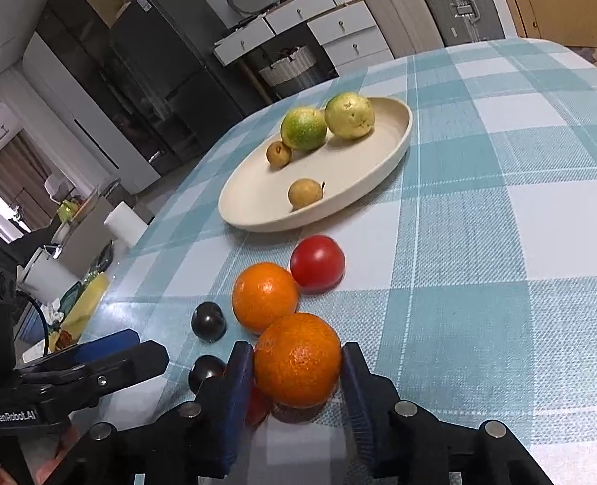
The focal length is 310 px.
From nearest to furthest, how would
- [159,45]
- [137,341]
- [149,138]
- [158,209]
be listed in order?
1. [137,341]
2. [159,45]
3. [158,209]
4. [149,138]

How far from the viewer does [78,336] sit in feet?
1.707

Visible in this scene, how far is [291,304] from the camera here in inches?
6.31

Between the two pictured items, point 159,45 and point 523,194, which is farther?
point 159,45

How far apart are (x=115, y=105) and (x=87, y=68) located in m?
0.506

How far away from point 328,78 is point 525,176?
1.881 meters

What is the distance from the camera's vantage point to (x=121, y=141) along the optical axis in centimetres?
256.1

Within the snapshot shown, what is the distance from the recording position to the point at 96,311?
376mm

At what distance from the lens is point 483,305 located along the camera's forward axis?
12.2 cm

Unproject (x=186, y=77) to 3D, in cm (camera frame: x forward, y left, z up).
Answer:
(178.9, 75.3, 116.0)

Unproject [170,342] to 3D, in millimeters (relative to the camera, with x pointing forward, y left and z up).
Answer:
(224, 105, -80)

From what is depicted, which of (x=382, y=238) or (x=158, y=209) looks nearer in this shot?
(x=382, y=238)

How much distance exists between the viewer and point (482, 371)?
0.102 metres

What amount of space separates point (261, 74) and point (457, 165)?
1862 mm

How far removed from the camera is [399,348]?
0.429 feet

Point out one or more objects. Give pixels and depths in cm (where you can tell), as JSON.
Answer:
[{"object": "small red tomato", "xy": [255, 405]}, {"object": "small brown fruit", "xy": [278, 153], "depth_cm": 31.5}, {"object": "checked tablecloth", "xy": [531, 242], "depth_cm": 12.7}, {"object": "cream oval plate", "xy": [396, 143]}, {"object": "dark plum", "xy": [206, 371]}, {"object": "larger red tomato", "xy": [317, 263], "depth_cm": 16.6}]

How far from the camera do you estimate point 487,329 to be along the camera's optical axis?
0.113m
